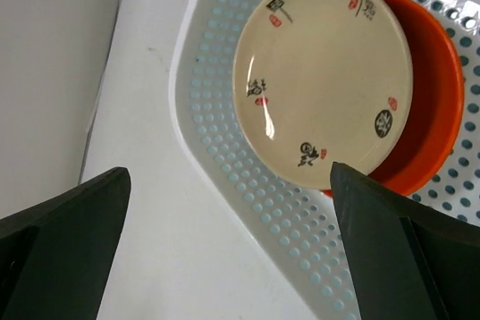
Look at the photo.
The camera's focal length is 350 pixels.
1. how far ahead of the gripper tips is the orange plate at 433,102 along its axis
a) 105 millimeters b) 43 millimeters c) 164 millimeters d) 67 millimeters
d
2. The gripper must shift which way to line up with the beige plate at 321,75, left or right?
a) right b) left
a
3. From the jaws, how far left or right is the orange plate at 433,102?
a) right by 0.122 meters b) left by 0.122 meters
a
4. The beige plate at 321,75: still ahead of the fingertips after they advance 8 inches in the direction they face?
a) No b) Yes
a
